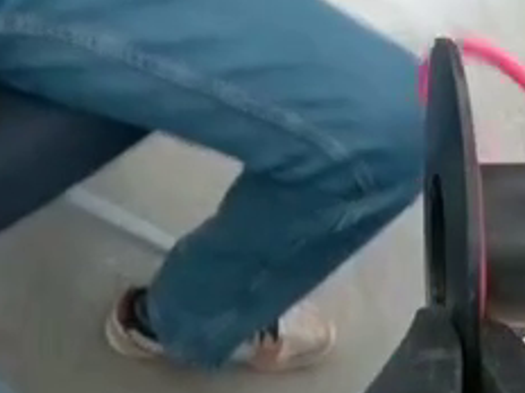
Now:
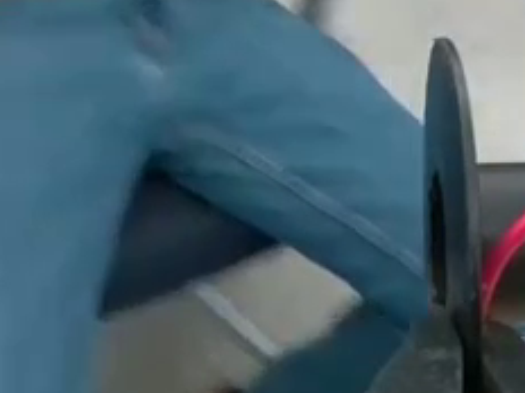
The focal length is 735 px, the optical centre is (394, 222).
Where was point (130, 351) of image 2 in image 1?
[13, 274]
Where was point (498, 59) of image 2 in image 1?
out of view
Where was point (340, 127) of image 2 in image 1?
out of view
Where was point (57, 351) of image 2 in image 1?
out of view
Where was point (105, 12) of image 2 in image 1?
out of view
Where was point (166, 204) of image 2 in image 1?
out of view
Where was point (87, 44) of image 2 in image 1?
out of view
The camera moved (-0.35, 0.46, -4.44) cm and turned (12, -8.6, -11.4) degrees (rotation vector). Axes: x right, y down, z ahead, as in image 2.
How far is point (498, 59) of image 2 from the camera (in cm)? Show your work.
Match in image 1: out of view, so can't triangulate
Depth by eye ~ 180.7 cm
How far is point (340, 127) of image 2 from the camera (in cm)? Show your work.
Match in image 1: out of view, so can't triangulate
Depth by eye ~ 71.9 cm
